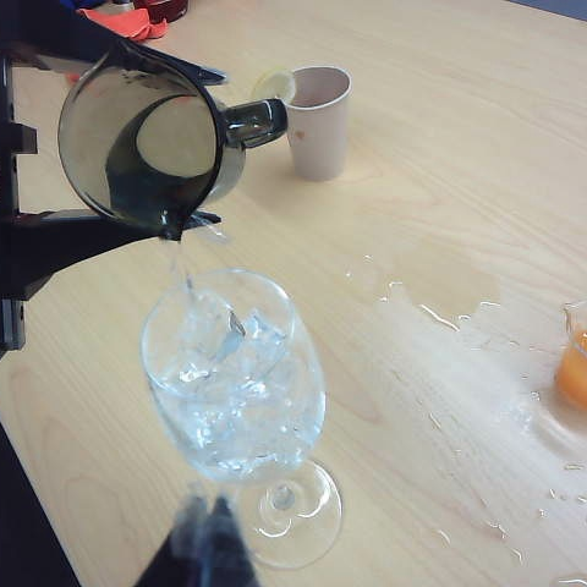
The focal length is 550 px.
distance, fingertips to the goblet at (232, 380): 14.6 cm
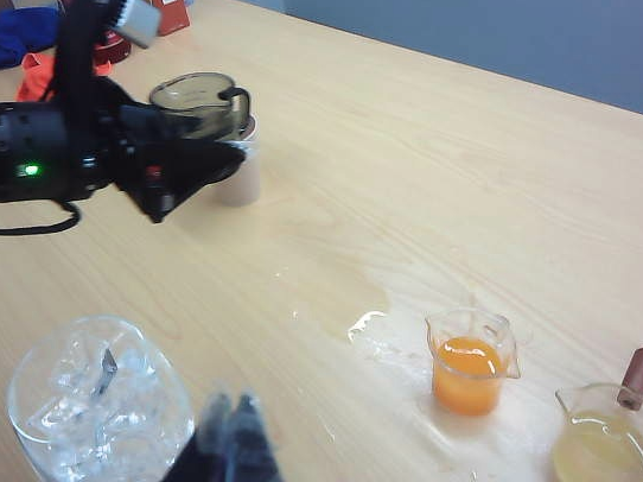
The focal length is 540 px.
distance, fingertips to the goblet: 19.8 cm
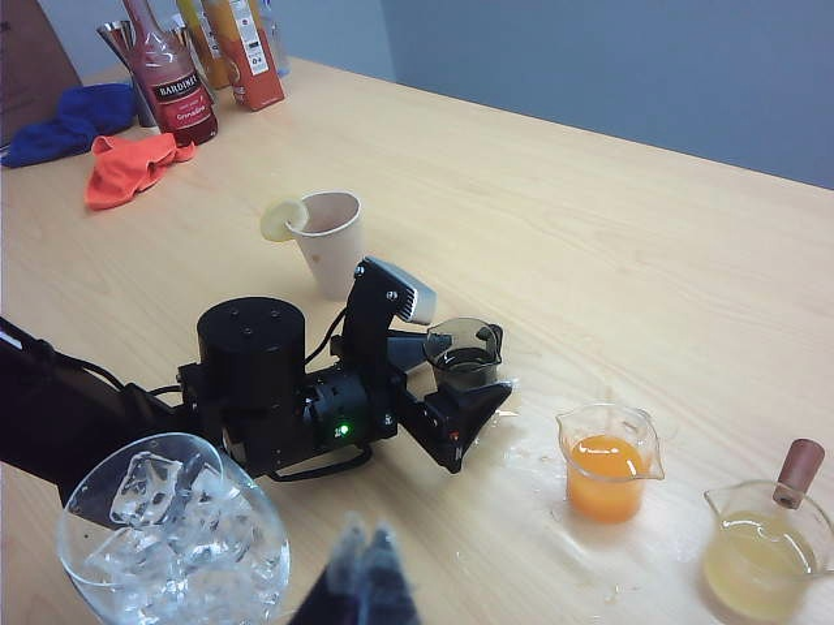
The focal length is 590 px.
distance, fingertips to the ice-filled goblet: 18.5 cm
